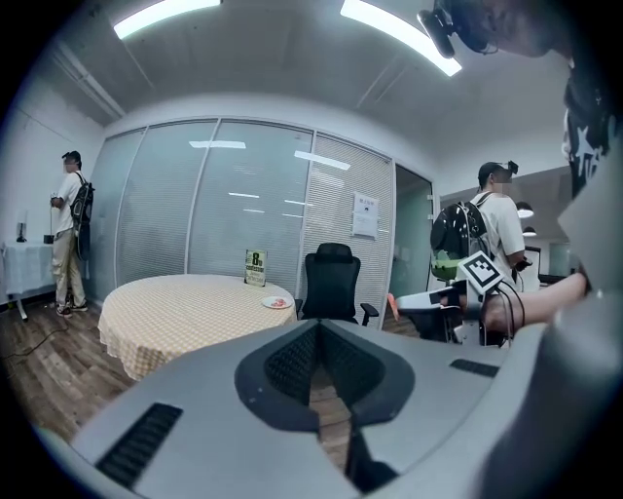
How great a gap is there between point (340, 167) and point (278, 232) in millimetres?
1006

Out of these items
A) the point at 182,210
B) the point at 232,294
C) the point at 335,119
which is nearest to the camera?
the point at 232,294

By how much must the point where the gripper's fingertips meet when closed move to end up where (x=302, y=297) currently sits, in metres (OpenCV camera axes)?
(-0.119, 0.437, 1.308)

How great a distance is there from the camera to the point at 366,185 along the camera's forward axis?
160.6 centimetres

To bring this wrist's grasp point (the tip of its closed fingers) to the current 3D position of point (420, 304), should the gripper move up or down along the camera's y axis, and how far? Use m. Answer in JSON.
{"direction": "down", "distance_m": 0.038}

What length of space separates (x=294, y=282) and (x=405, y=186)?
6.965 ft

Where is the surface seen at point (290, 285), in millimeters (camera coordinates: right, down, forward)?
(-222, 356, 1399)

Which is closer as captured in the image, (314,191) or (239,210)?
(239,210)

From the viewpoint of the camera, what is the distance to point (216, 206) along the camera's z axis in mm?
1217

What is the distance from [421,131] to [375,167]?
165.0 centimetres

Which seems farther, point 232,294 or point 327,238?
point 327,238

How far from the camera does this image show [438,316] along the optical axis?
19.0cm

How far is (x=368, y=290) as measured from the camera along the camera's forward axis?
5.302 feet

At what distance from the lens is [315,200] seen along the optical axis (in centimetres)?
145.4

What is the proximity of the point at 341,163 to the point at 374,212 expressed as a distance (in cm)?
69.0

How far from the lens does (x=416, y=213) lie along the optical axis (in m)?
2.06

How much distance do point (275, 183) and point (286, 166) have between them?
228 mm

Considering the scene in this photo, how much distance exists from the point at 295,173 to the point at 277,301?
1.24 metres

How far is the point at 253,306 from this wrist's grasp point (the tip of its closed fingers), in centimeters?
64.1

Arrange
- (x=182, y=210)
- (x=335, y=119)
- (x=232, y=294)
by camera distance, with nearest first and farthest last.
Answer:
(x=232, y=294) < (x=182, y=210) < (x=335, y=119)

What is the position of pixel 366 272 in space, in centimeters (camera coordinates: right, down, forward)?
(60.5, 27.1, 160.6)

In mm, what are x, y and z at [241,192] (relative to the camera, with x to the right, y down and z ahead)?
(-684, -539, 1276)

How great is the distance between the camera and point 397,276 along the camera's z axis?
202.3cm

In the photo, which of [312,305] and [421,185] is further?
[421,185]

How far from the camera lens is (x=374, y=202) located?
5.310 ft

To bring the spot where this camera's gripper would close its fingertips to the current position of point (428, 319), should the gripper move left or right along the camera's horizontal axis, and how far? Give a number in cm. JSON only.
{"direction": "right", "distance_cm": 19.1}

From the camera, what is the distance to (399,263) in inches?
79.45
